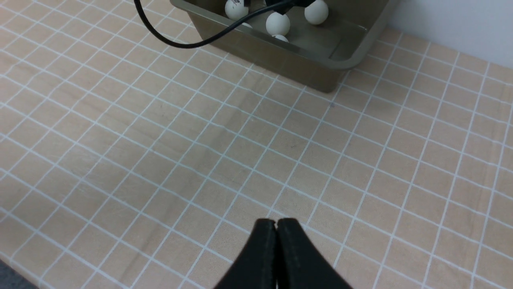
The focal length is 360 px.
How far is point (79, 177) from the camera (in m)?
0.483
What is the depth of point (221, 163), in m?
0.495
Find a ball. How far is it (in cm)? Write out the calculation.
Position in the image: (278, 22)
Endpoints: (265, 23), (290, 24)
Size in pixels = √((290 - 265)² + (24 - 23)²) = 25 px
Real size ≈ 4.0 cm
Distance = focal length × real size / size in pixels = 360 × 4.0 / 25 = 57.6 cm
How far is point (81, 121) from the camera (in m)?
0.531
